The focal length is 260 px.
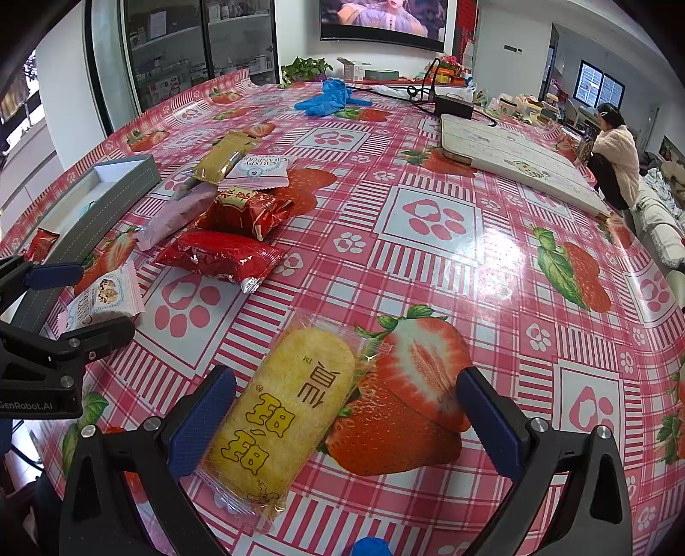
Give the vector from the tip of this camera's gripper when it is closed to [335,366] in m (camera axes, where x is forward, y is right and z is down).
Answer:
(-0.027, -0.005, -0.007)

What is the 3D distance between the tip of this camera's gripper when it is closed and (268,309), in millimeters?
50

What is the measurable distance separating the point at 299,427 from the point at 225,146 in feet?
0.792

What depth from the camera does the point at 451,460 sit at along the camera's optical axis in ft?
0.295

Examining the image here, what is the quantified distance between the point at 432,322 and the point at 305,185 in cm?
14.9

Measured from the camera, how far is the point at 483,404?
0.079 m

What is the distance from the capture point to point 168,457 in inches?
2.00

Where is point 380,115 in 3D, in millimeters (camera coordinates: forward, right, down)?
(334, 52, -268)

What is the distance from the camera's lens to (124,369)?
4.26 inches

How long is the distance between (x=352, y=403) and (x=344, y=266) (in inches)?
3.03

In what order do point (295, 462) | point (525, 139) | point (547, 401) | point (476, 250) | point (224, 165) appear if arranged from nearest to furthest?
point (295, 462)
point (547, 401)
point (476, 250)
point (224, 165)
point (525, 139)

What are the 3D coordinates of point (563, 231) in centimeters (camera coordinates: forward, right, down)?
(18.3, 20.5, -5.8)

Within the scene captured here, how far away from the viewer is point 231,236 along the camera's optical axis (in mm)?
145

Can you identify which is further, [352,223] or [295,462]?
[352,223]

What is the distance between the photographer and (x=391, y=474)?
88mm

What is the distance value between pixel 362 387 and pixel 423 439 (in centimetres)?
3.6

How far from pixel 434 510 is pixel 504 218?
0.689 ft

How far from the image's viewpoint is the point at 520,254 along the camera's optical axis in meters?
0.161

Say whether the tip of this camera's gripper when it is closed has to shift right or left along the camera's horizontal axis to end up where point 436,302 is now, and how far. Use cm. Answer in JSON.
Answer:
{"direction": "right", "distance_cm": 4.8}

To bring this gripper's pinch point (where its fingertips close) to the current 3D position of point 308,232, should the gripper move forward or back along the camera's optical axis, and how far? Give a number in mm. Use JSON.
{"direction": "forward", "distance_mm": 39}

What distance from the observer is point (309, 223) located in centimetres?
17.4

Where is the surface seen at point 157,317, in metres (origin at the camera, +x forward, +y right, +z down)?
(0.130, -0.114, 0.015)

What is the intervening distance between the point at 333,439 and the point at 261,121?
1.329ft

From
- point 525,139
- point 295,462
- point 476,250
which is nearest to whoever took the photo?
point 295,462

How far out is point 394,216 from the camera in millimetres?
179

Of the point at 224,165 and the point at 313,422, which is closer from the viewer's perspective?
the point at 313,422

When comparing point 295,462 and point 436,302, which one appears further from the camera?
point 436,302
